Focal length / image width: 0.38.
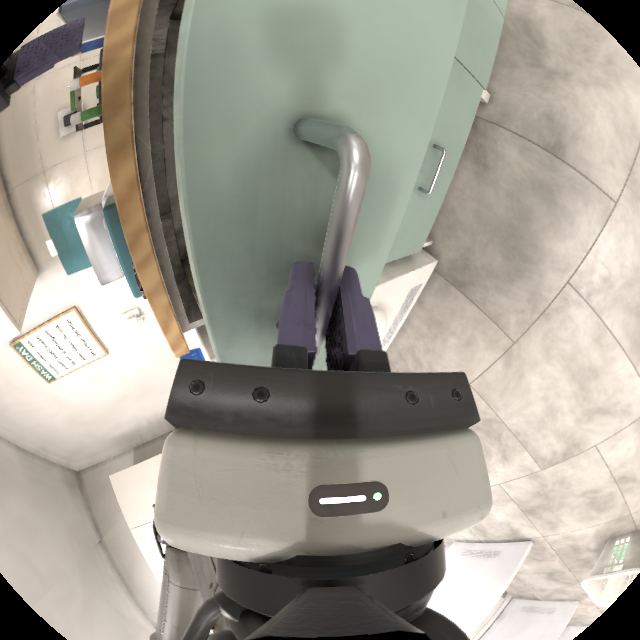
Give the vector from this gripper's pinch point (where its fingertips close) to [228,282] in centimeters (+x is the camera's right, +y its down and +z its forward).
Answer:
(-4.4, -0.3, -1.8)

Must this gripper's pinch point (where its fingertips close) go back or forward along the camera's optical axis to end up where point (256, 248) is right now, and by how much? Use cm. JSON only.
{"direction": "back", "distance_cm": 2.1}

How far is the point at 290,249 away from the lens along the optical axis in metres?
0.12

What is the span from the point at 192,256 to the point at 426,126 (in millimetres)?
152

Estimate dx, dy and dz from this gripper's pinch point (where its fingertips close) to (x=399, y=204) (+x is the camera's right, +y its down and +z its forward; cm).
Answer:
(5.5, -6.5, 2.1)

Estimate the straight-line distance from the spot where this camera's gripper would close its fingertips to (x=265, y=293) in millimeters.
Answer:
31

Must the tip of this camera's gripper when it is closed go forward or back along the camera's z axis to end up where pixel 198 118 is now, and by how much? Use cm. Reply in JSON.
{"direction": "back", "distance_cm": 7.7}

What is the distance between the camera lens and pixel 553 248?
0.47 m

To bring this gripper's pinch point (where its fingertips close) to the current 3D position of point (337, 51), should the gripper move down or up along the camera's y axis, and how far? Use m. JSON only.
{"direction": "up", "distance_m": 0.090}

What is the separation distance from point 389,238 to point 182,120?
0.515 ft

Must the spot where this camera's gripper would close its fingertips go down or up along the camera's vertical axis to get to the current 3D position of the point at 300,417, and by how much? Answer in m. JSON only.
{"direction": "down", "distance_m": 0.040}

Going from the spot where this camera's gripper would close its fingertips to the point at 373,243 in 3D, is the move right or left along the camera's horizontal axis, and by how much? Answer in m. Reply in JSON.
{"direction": "right", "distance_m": 0.038}

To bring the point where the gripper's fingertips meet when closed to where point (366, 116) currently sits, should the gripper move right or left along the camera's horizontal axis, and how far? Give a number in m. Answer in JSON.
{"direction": "right", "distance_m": 0.022}

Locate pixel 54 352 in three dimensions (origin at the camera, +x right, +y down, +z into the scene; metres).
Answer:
(-1.153, 0.141, 0.608)

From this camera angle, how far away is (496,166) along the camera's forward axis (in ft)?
1.70

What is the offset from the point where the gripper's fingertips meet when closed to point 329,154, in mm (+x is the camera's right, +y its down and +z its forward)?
(5, -60, -37)

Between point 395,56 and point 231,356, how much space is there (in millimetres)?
199

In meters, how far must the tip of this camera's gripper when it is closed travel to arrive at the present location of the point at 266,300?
0.03

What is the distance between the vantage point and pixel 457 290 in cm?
82.8

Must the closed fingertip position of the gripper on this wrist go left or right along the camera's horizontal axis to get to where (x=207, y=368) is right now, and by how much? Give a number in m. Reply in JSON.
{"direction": "left", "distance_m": 0.031}
